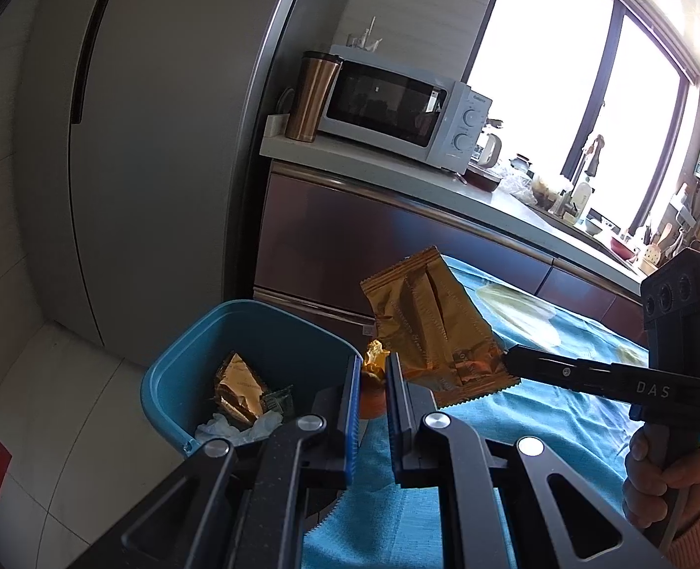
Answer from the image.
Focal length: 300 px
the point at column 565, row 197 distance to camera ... 95.0cm.
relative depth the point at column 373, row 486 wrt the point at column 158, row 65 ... -20.9cm.
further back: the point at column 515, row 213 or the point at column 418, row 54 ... The point at column 418, row 54.
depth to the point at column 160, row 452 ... 60.4cm.
